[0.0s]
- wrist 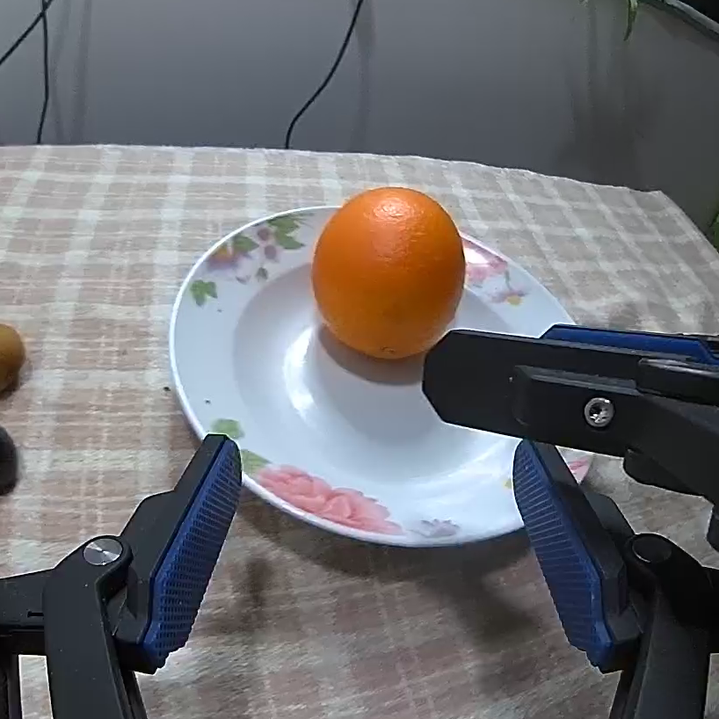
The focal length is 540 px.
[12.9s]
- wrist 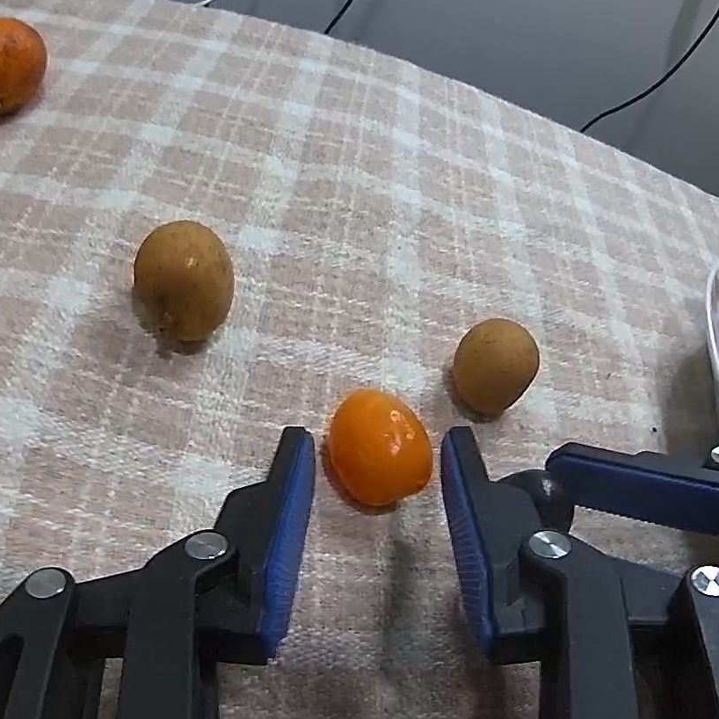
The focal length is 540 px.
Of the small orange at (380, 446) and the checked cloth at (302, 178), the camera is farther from the checked cloth.
